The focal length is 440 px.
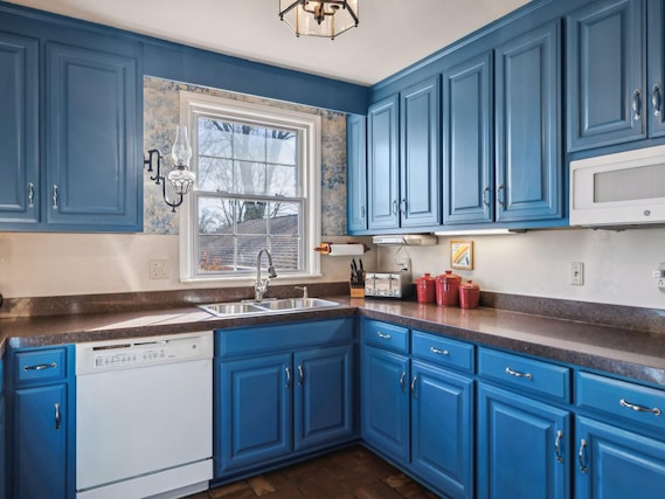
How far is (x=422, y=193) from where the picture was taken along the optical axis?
2.66m

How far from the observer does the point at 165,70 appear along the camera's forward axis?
95.7 inches

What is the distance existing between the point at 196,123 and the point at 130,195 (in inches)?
31.1

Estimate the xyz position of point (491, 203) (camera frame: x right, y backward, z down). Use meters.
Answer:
(0.81, -2.23, -0.23)

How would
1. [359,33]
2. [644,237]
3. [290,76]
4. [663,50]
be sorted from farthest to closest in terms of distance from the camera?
[290,76]
[359,33]
[644,237]
[663,50]

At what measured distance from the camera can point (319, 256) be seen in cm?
325

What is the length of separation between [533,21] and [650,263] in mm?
1214

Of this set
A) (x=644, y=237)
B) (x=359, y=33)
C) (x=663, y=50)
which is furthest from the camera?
(x=359, y=33)

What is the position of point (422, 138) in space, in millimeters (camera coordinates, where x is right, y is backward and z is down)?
(548, -2659, -676)

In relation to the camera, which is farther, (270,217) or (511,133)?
(270,217)

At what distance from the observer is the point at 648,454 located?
1352mm

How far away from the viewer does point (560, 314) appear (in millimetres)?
2224

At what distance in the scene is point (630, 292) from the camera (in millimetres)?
1945

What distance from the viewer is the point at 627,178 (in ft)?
5.31

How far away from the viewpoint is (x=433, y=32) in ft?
7.59

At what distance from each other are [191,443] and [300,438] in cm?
62

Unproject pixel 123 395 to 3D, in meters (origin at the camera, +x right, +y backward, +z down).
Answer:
(-0.96, -2.01, 0.67)

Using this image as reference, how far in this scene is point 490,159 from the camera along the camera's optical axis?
224cm

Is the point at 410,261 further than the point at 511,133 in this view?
Yes

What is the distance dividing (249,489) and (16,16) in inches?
100

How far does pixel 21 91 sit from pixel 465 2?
82.7 inches

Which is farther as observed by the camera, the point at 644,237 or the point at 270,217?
the point at 270,217

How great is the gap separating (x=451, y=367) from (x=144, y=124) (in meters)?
2.17
